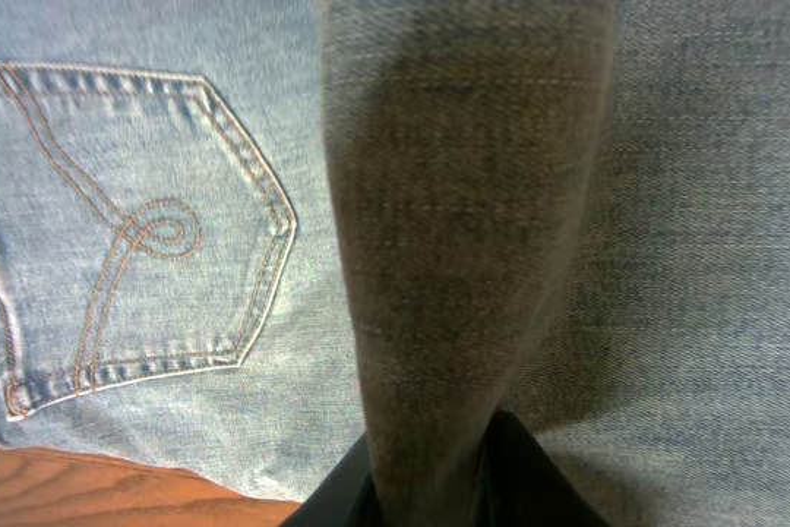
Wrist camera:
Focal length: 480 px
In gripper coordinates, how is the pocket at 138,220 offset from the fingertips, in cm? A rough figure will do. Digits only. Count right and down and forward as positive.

(-12, -1, 10)

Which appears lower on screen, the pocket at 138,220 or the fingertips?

the fingertips

